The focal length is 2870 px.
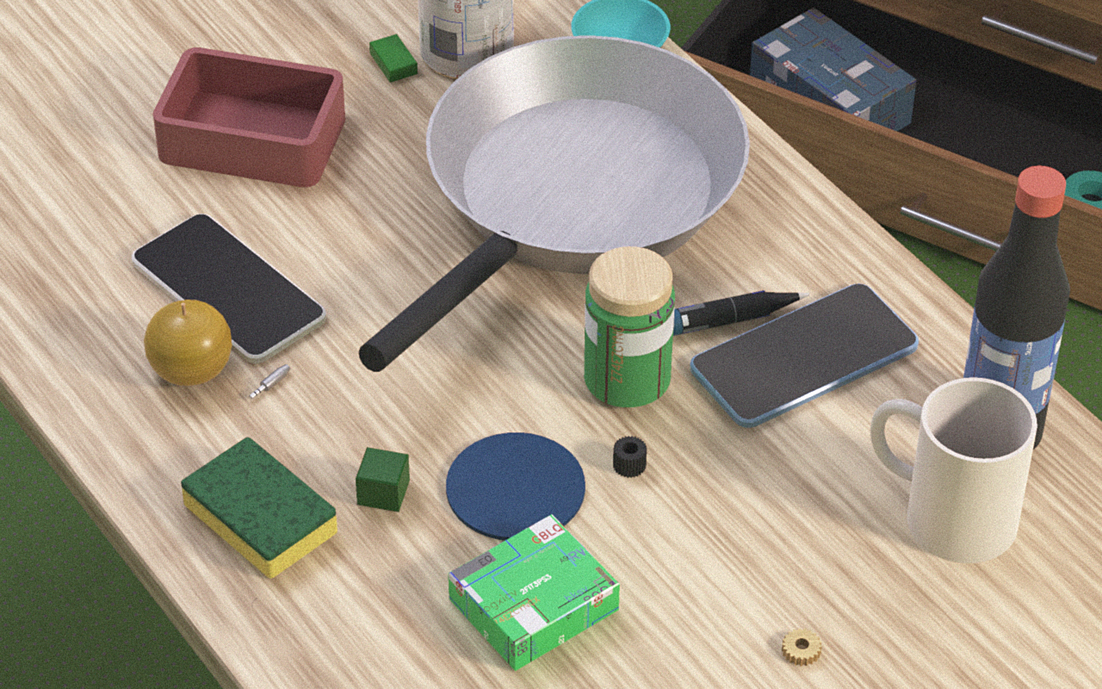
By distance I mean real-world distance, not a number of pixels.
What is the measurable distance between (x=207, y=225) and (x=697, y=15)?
50.25 inches

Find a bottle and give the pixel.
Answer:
(1024, 297)

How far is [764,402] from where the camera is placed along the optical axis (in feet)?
6.54

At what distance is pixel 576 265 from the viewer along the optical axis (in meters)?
2.08

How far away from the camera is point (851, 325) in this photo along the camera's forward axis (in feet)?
6.71

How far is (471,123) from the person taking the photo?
2181 millimetres

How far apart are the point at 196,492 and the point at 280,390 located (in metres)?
0.13

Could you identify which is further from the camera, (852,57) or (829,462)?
(852,57)

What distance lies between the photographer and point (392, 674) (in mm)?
1839

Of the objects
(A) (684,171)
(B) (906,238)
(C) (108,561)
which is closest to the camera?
(A) (684,171)

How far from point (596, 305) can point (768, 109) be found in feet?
3.63

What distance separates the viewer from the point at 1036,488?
1.95 meters

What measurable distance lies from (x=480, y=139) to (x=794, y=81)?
0.98m

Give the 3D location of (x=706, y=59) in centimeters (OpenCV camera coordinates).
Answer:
(16.4, -30.0, 302.5)

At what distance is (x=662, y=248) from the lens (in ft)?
6.80

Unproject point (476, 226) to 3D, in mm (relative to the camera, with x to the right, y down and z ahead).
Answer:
(-54, -86, 2091)

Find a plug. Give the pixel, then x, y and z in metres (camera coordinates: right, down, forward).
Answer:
(271, 380), at (-0.195, 0.025, 2.008)

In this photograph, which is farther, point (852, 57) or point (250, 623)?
point (852, 57)

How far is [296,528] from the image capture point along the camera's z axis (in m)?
1.89
